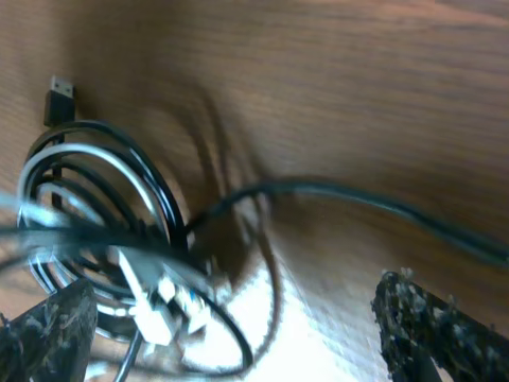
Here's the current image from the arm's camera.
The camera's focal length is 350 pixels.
In this image, the black USB plug @ (x=59, y=102) sits on the gripper's left.
The black USB plug @ (x=59, y=102) lies ahead of the gripper tips, along the gripper axis, by 5 inches.
Pointing the TCP at the black USB plug @ (x=59, y=102) means moving it in the image up.
